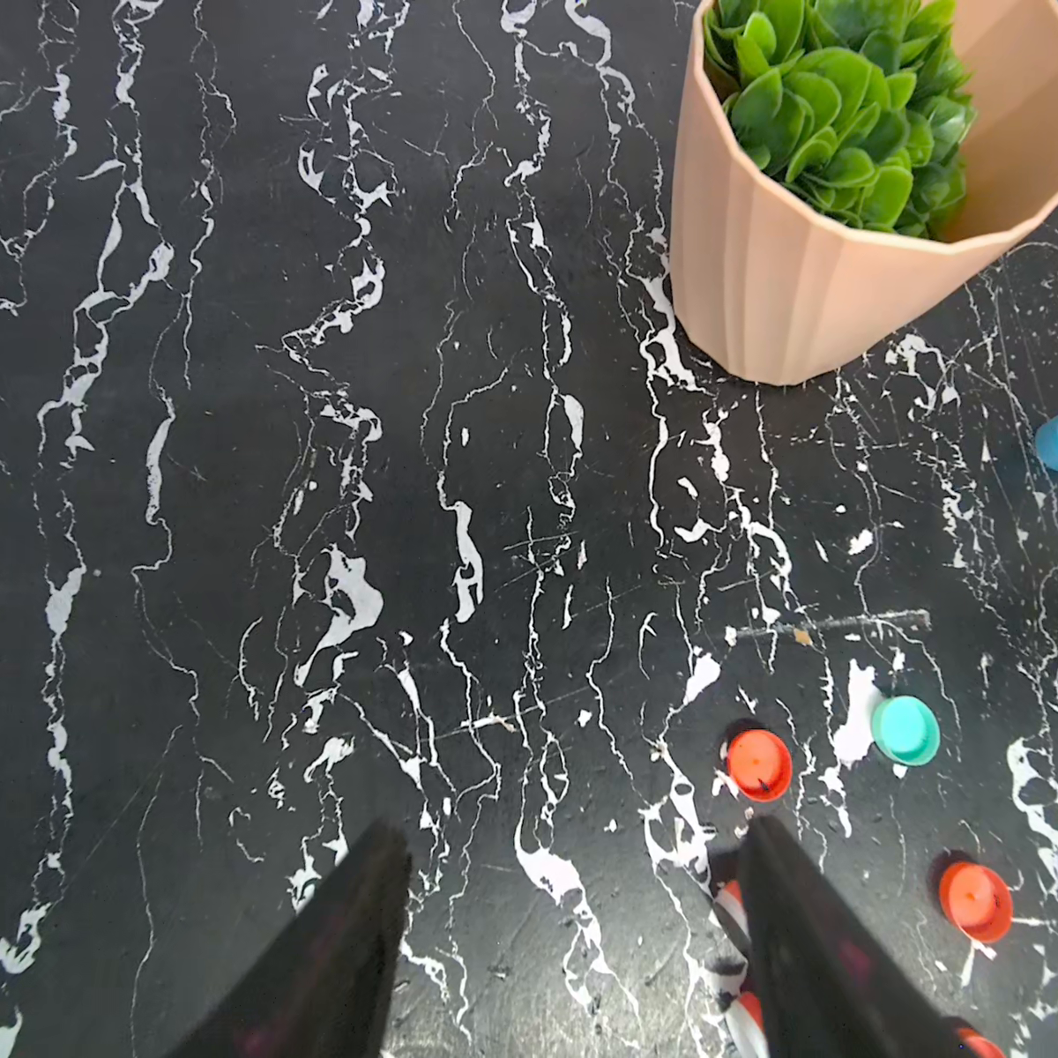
width (the teal cap) ... 3.0 cm
measured depth of the teal cap ... 25.5 cm
distance between the red caps at [757, 765] and the teal cap at [905, 728] ... 6.7 cm
